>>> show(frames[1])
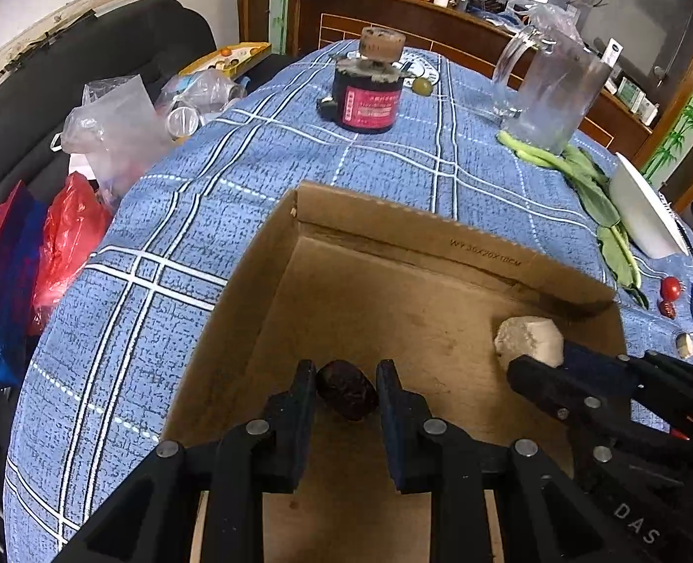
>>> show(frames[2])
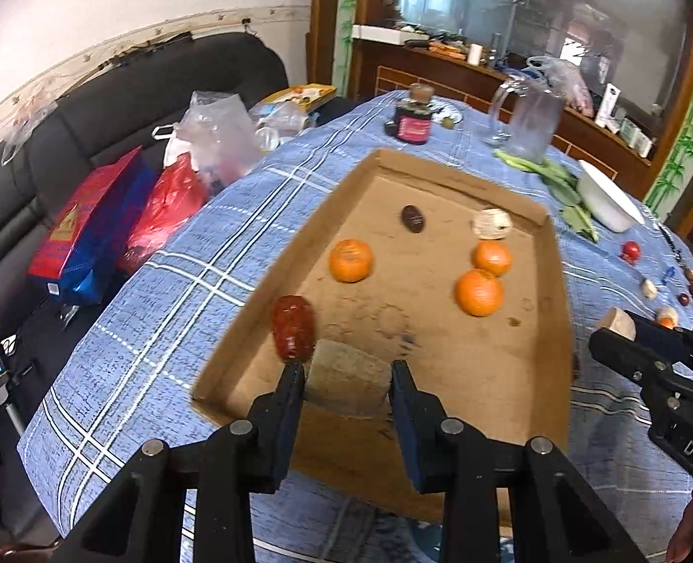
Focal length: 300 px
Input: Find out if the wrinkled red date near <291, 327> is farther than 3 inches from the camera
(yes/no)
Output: Yes
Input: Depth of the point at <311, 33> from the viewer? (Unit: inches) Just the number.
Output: 40.9
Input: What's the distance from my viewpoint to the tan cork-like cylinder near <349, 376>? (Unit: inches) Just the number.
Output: 4.1
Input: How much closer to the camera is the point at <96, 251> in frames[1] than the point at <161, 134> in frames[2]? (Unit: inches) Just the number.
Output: 22.2
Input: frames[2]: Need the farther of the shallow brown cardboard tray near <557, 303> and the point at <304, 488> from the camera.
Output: shallow brown cardboard tray near <557, 303>
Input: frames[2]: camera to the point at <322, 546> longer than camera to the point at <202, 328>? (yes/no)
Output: No
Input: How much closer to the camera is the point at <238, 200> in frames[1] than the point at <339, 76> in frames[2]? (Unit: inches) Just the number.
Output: 43.0
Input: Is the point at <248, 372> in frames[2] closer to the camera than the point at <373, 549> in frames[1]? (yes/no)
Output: No
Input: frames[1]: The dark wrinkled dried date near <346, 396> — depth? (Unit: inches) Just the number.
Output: 4.3
